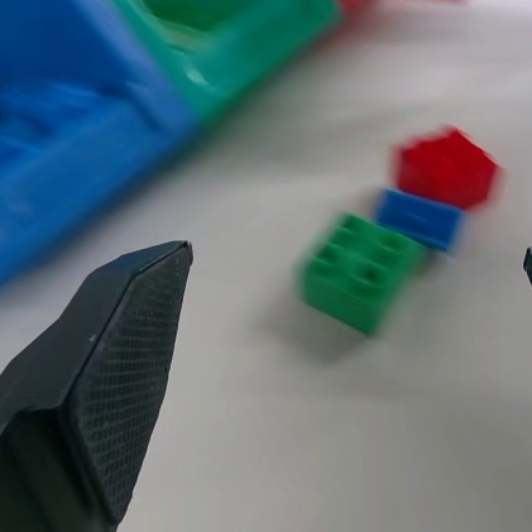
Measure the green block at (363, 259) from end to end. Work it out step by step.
Physical size ≈ 3.6 cm
Edge pixels: (332, 316), (381, 228)
Size in pixels = sqrt((381 - 332)^2 + (316 - 228)^2) = 101 px
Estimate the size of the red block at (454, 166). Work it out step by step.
Physical size ≈ 4.0 cm
Edge pixels: (397, 149), (493, 179)
Size in pixels = sqrt((493 - 397)^2 + (179 - 149)^2) = 101 px
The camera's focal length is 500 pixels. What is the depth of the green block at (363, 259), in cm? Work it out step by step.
Distance from the camera = focal length * physical size / size in pixels = 500 * 3.6 / 101 = 17.8 cm
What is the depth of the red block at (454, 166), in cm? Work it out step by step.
Distance from the camera = focal length * physical size / size in pixels = 500 * 4.0 / 101 = 19.8 cm
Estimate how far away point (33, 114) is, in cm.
22.3
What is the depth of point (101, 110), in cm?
18.8
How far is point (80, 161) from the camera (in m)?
0.179
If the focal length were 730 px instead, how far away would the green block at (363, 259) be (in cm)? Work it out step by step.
Distance from the camera = focal length * physical size / size in pixels = 730 * 3.6 / 101 = 26.0 cm
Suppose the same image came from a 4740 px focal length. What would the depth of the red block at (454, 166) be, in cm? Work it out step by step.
Distance from the camera = focal length * physical size / size in pixels = 4740 * 4.0 / 101 = 187.7 cm
